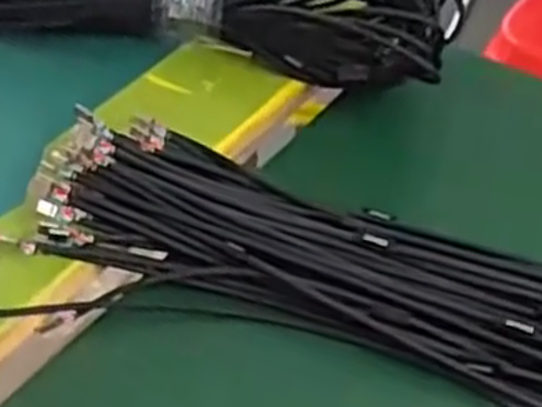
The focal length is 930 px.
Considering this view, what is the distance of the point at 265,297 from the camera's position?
0.472m

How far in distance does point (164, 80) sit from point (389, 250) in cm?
19.1

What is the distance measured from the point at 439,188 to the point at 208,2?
0.813 ft

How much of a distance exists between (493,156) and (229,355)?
1.148 ft

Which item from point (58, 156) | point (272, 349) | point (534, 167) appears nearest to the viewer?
point (272, 349)

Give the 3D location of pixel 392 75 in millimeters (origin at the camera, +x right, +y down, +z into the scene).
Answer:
(71, -77, 585)

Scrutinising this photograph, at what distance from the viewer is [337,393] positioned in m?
0.450

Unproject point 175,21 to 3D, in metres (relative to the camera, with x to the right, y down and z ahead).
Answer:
(-0.062, -0.118, 0.602)

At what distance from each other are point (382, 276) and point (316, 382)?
0.068 metres

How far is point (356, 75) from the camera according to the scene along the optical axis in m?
0.588

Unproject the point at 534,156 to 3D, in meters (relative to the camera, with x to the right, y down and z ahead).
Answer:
(0.186, -0.033, 0.720)

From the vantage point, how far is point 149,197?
0.511 m

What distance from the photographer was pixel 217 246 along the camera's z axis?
1.620ft

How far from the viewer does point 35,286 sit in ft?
1.570

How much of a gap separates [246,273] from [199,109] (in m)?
0.136

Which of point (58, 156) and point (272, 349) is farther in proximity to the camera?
point (58, 156)

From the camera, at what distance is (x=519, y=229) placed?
0.740m

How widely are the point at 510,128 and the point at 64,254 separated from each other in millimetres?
369

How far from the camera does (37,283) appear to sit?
1.573 feet

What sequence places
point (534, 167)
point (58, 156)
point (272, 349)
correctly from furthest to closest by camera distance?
point (534, 167)
point (58, 156)
point (272, 349)

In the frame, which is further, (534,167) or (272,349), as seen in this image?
(534,167)

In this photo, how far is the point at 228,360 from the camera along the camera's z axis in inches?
17.42

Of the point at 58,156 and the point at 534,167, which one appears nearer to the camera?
the point at 58,156
